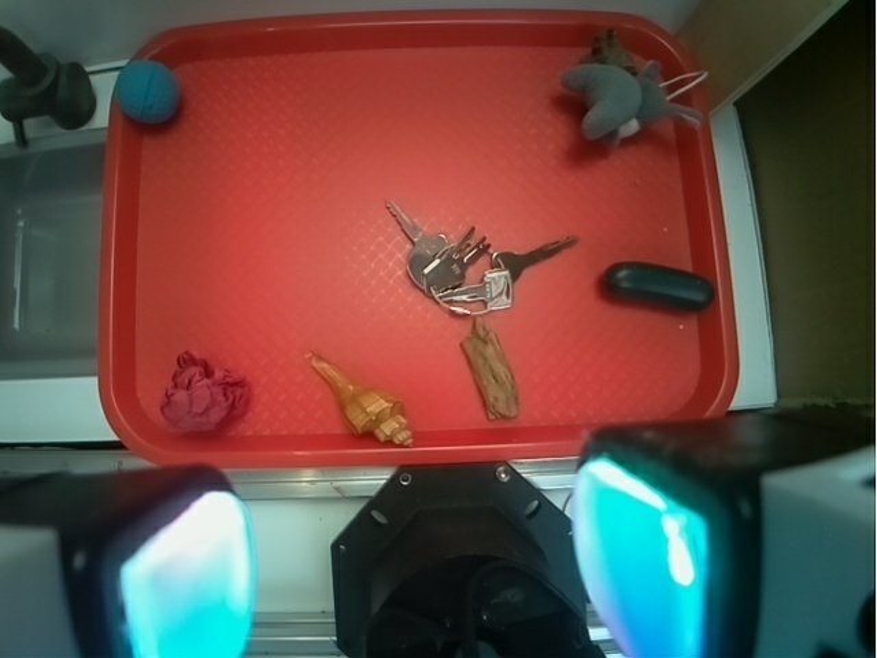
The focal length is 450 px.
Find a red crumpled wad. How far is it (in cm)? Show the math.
Location: (203, 392)
Endpoints: (170, 385), (239, 416)
Span in pixels = sqrt((239 - 170)^2 + (416 - 385)^2) = 76 px
Actual span: about 4.5 cm
Distance = focal length * actual span / span in pixels = 450 * 4.5 / 76 = 26.6 cm
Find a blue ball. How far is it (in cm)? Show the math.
Location: (148, 89)
Endpoints: (115, 92), (178, 92)
Span in pixels = 178 - 115 = 63 px
Actual span: about 4.2 cm
Distance = focal length * actual span / span in pixels = 450 * 4.2 / 63 = 30.0 cm
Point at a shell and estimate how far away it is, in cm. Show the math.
Location: (362, 402)
Endpoints: (348, 422), (367, 387)
Span in pixels = sqrt((367 - 348)^2 + (422 - 387)^2) = 40 px
Actual span: about 2.4 cm
Distance = focal length * actual span / span in pixels = 450 * 2.4 / 40 = 27.0 cm
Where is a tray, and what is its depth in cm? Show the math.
Location: (122, 276)
Endpoints: (101, 246), (723, 231)
Span in pixels = sqrt((723 - 101)^2 + (246 - 231)^2) = 622 px
Actual span: about 41.1 cm
Distance = focal length * actual span / span in pixels = 450 * 41.1 / 622 = 29.7 cm
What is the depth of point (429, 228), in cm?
30.1
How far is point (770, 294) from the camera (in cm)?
30.6
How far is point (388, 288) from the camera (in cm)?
29.8
